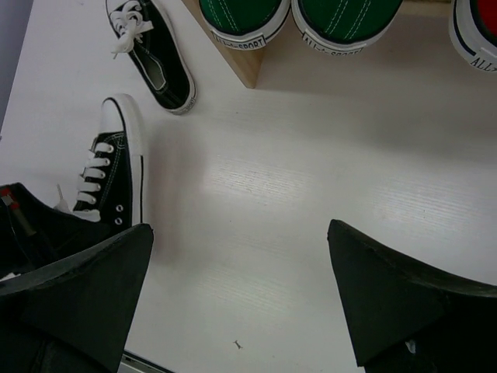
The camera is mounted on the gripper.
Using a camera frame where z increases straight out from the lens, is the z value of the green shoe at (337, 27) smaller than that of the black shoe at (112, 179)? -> yes
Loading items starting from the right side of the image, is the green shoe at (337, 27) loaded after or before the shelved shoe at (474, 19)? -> after
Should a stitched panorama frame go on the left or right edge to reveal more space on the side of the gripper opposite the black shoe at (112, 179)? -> right
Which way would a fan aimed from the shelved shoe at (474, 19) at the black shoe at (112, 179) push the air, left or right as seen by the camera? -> left
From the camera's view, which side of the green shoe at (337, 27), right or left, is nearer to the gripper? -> left
